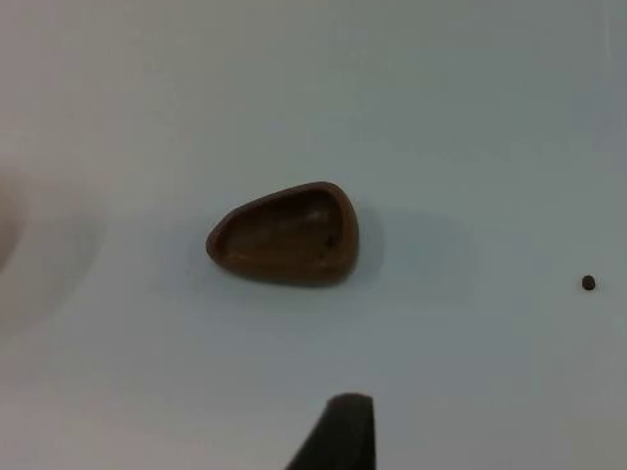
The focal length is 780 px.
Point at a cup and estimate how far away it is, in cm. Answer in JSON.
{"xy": [286, 233], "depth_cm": 50.4}
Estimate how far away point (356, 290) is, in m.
0.479
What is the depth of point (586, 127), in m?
0.575
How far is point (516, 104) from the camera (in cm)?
59.4
